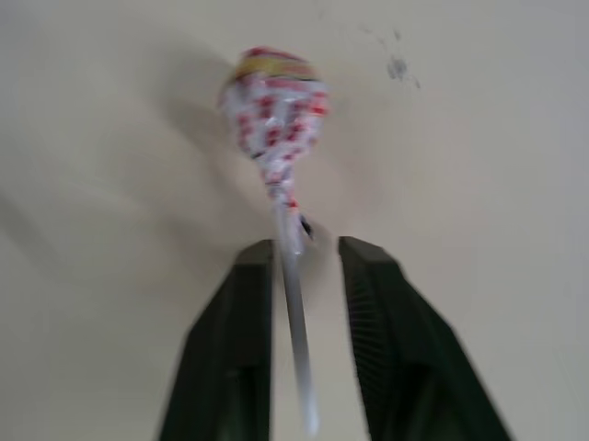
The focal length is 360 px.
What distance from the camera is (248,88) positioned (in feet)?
0.283

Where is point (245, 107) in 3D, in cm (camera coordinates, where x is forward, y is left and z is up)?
(8.8, 1.0, 2.7)

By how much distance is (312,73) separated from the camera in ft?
0.297

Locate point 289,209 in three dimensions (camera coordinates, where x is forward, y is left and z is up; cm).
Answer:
(9.7, -0.1, 0.2)

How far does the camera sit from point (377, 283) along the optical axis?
73 millimetres

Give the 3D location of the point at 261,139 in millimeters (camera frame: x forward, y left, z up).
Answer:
(90, 6, 19)

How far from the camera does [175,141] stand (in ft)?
0.331

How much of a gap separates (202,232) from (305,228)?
0.096ft

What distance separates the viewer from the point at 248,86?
0.086 metres

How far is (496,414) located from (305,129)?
0.069 m

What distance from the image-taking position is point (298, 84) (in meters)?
0.086

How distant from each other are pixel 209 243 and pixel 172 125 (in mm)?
34

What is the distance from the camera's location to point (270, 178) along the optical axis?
95 millimetres

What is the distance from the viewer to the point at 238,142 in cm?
9.4

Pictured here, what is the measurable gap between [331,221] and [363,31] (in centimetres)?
6.0

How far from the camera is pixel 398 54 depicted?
113 mm

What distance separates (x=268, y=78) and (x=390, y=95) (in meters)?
0.046

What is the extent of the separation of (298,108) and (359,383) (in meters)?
0.065
